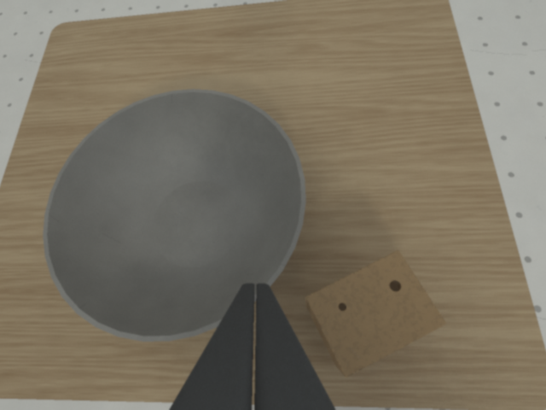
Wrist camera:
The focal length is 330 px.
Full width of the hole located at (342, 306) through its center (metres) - 0.004 m
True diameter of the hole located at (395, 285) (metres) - 0.006 m
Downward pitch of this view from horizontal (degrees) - 68°
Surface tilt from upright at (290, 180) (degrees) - 26°
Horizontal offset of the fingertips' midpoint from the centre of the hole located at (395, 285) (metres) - 0.070 m
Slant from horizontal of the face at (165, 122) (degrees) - 62°
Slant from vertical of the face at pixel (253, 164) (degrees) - 45°
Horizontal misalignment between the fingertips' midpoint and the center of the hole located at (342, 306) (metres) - 0.040 m
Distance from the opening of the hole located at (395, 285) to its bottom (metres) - 0.007 m
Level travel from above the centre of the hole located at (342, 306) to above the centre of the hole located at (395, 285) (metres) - 0.032 m
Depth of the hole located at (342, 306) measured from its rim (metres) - 0.005 m
